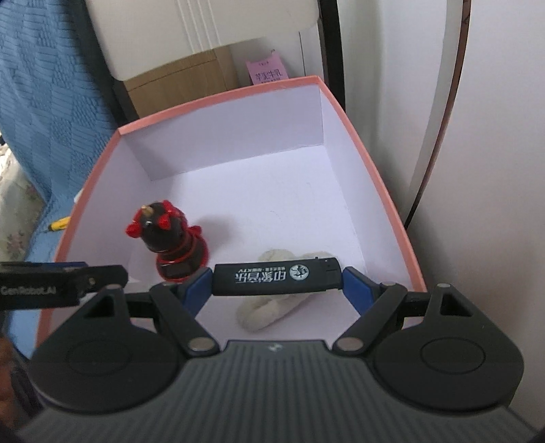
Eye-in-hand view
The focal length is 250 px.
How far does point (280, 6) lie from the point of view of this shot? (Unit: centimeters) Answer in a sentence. I'd estimate 22.3cm.
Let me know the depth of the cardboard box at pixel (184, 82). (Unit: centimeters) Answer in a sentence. I'd say 69.6cm.
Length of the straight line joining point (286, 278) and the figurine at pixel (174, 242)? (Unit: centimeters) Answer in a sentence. They're about 16.4cm apart.
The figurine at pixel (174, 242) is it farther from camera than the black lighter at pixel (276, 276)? Yes
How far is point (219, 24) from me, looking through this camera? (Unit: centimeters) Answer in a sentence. It's roughly 23.5cm from the lens.
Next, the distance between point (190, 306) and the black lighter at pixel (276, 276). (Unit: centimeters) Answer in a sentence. It's about 4.7cm.
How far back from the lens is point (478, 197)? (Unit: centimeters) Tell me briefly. 18.5cm from the camera.
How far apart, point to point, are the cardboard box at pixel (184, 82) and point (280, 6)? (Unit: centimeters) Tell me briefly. Close to 58.9cm.
